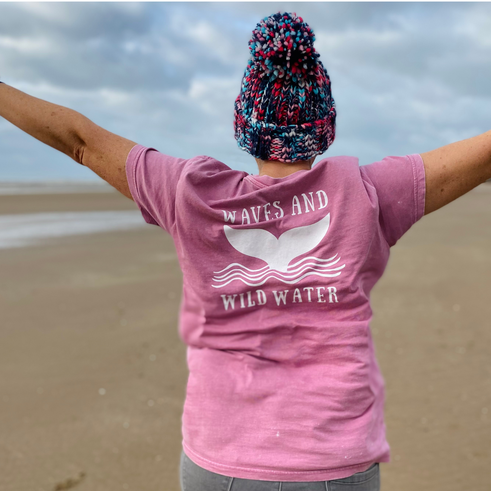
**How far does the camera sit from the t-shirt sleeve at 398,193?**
1506mm

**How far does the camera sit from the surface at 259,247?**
1520mm

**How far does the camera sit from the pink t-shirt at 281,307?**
1537mm

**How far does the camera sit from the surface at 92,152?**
1571mm

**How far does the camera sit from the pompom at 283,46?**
1471mm

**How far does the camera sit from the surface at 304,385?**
1509mm

